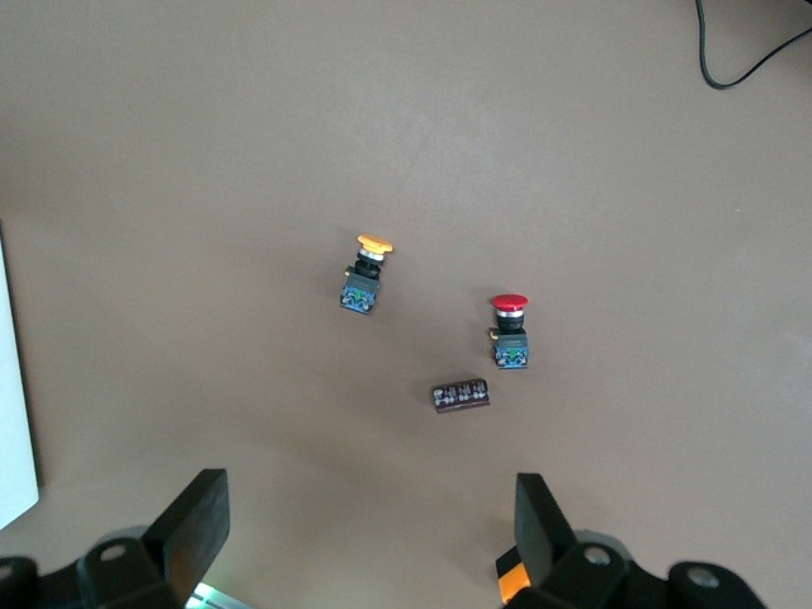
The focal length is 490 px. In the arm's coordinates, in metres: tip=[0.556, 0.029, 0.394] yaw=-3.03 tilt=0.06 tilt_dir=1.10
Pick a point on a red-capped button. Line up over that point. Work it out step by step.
Red-capped button: pixel (509, 303)
Spot straight below the gripper: (407, 301)
Error right in the image ≈ 0.109 m
Error up in the image ≈ 0.001 m
Image right, in the arm's axes = (cos(yaw), sin(yaw)) = (cos(-3.03), sin(-3.03)) = (-0.994, -0.111)
Image up, in the arm's axes = (-sin(yaw), cos(yaw)) = (0.111, -0.994)
Move = error right × image right + error up × image up = 0.109 × (-0.994, -0.111) + 0.001 × (0.111, -0.994) = (-0.108, -0.013) m
New position = tip + move = (0.556, 0.029) + (-0.108, -0.013) = (0.448, 0.016) m
Length of the move = √((-0.108)² + (-0.013)²) = 0.109 m
Already lined up (within 0.02 m)? 0.109 ≥ 0.02, so no
